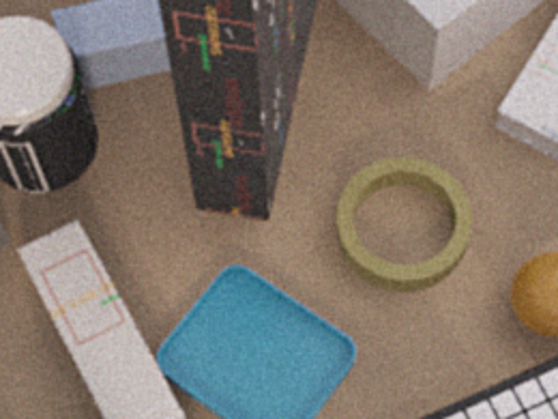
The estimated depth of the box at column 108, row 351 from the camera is 0.955 metres.
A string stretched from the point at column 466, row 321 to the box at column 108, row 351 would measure 0.259 metres.
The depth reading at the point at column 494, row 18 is 1.059 metres.
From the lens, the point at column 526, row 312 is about 0.954 metres away.
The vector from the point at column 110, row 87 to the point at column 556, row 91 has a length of 0.347 metres.
